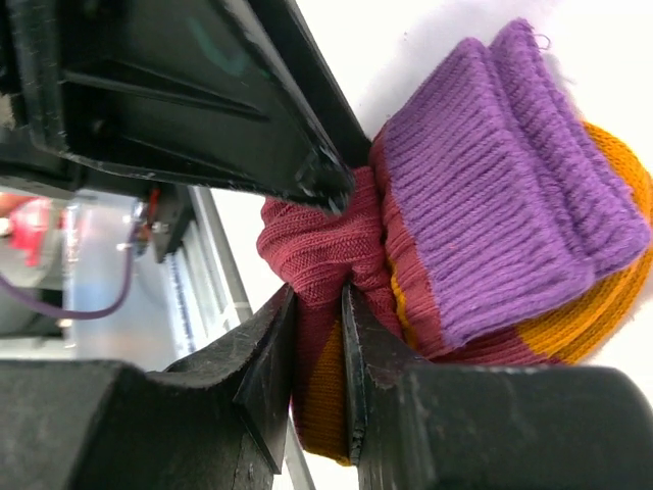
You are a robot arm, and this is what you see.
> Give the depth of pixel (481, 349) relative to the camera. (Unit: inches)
Roughly 4.4 inches.
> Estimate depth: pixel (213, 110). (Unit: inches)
Roughly 4.2 inches.
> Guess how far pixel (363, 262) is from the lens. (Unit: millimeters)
Roughly 130 millimeters.
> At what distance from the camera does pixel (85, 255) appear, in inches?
Roughly 27.8 inches.
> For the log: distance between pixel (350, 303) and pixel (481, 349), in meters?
Roughly 0.039 meters.
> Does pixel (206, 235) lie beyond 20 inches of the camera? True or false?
False.
